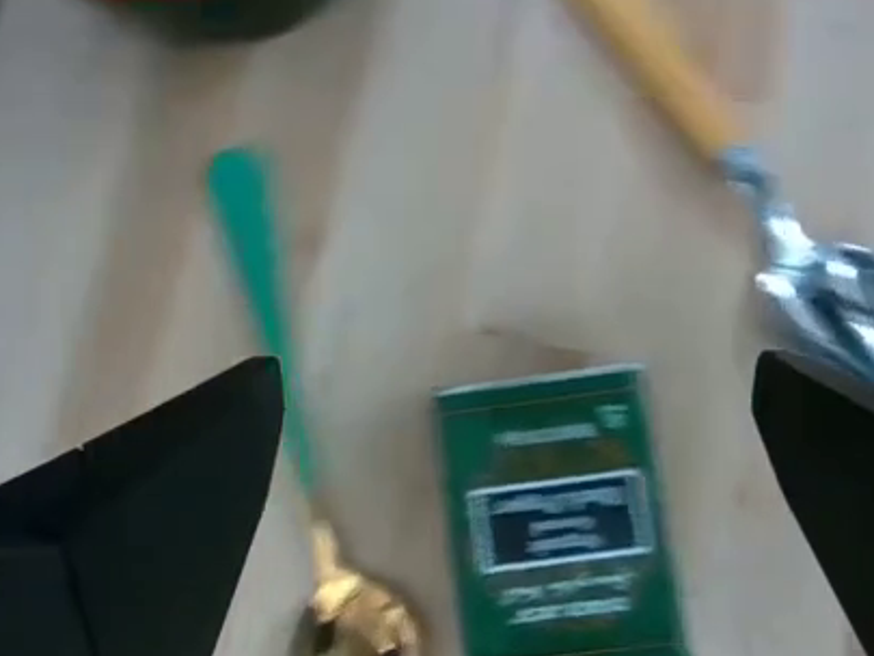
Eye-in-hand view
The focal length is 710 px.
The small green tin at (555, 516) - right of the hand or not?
Yes.
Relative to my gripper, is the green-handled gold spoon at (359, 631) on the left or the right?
left
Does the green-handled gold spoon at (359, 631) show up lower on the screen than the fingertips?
Yes.
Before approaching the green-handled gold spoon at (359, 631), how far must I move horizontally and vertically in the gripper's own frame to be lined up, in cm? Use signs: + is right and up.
[-4.0, -10.3]
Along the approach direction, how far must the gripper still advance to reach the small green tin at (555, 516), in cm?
5.1
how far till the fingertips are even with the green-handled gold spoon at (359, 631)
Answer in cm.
4.9
